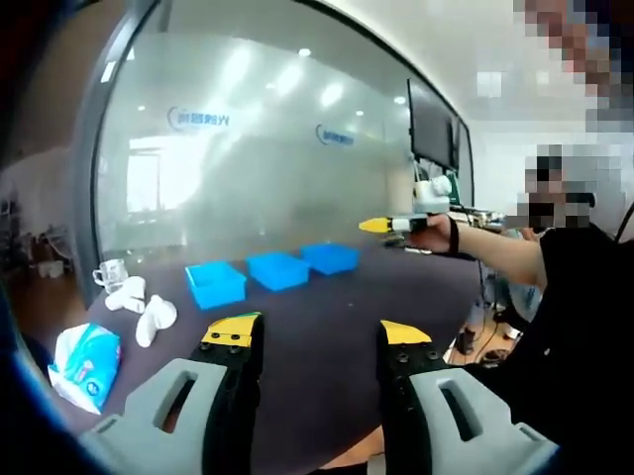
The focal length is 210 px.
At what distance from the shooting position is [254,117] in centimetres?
70.1

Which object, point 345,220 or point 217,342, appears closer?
point 217,342

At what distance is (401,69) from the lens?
130.8 centimetres

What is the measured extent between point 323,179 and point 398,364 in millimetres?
930

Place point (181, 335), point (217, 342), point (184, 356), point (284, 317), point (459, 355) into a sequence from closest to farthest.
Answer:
point (217, 342)
point (184, 356)
point (181, 335)
point (284, 317)
point (459, 355)

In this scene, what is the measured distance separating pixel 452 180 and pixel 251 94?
1.354 metres

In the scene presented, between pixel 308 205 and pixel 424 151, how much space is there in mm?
569

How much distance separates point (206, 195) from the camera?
0.642 meters

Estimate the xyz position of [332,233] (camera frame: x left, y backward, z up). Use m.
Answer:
(-0.044, -1.025, -0.018)

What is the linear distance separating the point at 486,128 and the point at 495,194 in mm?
1003

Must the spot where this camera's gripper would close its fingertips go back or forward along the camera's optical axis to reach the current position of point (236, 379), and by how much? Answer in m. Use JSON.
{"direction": "back", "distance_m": 0.066}

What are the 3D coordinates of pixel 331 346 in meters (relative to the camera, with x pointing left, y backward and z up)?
(-0.012, -0.280, -0.176)

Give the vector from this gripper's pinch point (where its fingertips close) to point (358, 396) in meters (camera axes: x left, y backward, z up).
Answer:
(-0.042, -0.056, -0.139)

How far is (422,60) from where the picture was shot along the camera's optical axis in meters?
1.326

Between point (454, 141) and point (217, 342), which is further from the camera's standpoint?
point (454, 141)

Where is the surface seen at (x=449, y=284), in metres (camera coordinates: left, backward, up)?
(-0.333, -0.471, -0.146)

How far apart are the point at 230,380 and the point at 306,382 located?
0.200m

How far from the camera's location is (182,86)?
1.628 ft

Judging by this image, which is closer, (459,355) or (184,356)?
(184,356)

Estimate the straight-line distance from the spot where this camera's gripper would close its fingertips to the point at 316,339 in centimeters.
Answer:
21.2

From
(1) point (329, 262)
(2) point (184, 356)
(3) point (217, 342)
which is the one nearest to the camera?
(3) point (217, 342)

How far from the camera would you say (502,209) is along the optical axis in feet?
7.283

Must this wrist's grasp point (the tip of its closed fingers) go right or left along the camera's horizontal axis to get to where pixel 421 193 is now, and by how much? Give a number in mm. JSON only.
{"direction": "right", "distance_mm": 187}

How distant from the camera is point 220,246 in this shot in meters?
0.696

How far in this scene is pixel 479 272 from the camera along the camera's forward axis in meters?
0.512

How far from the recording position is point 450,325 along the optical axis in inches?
11.75

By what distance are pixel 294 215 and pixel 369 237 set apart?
501 mm
